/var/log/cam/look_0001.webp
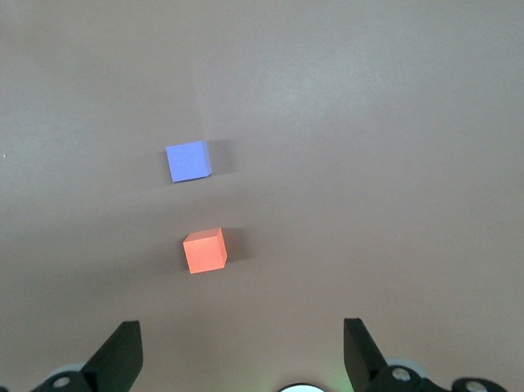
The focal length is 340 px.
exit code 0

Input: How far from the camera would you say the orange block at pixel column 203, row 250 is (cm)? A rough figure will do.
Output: 61
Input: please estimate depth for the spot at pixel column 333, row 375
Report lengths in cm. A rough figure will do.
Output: 72
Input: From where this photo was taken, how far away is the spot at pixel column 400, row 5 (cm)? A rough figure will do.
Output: 58
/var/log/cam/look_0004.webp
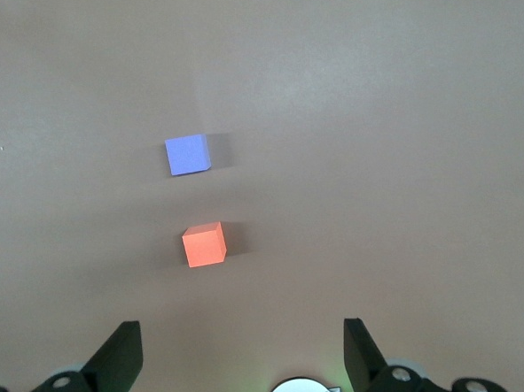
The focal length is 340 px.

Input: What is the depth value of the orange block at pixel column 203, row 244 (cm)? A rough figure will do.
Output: 60
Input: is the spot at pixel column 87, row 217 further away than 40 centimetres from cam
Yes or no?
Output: Yes.
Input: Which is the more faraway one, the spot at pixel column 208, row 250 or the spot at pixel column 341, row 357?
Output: spot at pixel column 341, row 357
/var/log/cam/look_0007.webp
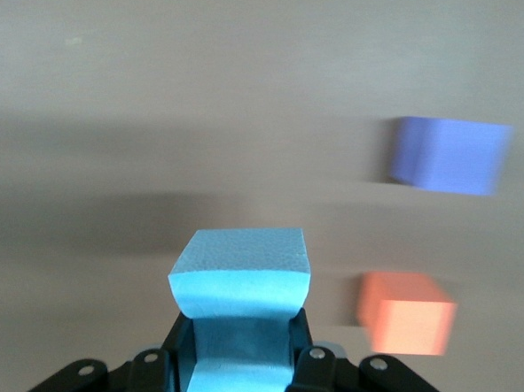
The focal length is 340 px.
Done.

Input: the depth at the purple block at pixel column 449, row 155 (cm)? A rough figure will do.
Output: 28
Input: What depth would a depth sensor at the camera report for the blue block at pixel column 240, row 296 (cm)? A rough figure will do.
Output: 15
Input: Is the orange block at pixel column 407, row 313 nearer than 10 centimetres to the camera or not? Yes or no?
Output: No.
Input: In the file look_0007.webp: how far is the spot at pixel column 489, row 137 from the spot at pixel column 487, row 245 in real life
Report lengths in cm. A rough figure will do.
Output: 15
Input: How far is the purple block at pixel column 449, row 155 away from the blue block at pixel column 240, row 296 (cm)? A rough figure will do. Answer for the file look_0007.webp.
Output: 22
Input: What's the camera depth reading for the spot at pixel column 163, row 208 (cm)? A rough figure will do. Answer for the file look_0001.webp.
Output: 65
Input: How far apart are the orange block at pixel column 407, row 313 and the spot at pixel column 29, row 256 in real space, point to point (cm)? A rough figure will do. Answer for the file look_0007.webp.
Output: 38
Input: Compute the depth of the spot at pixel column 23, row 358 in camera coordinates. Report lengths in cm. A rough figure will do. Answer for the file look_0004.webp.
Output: 72
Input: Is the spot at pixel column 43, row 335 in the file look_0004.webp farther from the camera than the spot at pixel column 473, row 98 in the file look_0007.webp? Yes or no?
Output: Yes.
